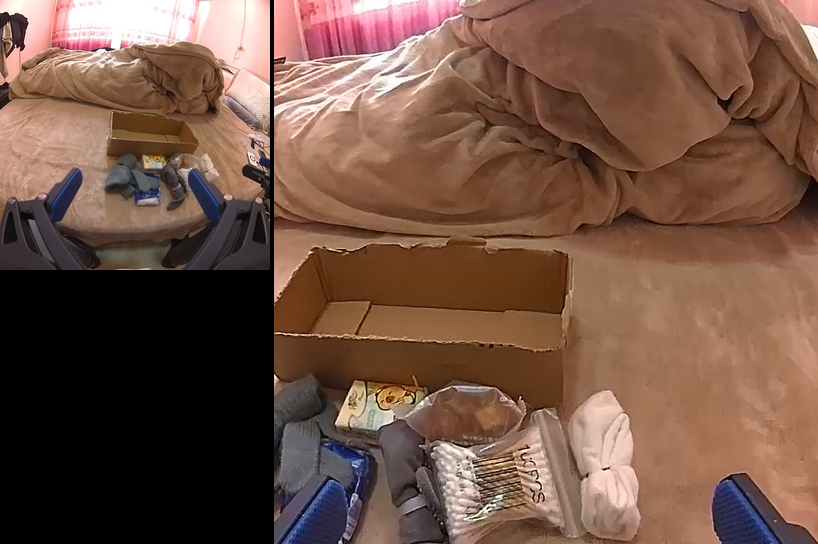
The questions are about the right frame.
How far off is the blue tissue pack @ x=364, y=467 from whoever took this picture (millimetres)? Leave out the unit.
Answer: 271
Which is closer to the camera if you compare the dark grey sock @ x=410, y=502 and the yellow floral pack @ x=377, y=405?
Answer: dark grey sock
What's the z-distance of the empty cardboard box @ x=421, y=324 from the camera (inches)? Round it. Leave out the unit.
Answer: 16
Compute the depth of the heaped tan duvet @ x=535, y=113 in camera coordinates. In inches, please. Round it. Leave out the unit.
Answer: 20
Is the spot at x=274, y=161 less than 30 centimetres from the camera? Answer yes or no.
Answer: no
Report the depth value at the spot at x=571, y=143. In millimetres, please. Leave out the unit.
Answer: 559
